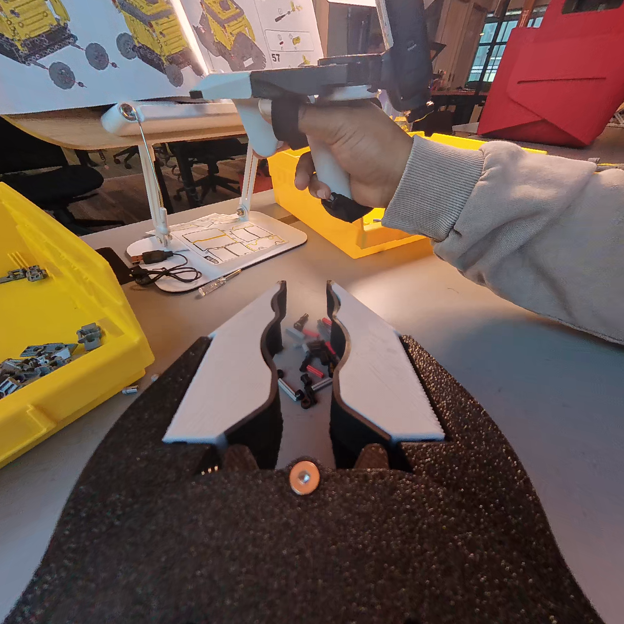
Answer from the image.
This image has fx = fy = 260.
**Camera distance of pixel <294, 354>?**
Approximately 23.8 centimetres.

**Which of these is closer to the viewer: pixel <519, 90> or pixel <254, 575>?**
I'd say pixel <254, 575>.

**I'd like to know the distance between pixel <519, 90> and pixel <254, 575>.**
Straight line: 115.5 centimetres.

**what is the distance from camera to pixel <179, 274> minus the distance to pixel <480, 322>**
By about 4.4 centimetres.

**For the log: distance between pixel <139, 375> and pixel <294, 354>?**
Estimated: 12.5 centimetres.

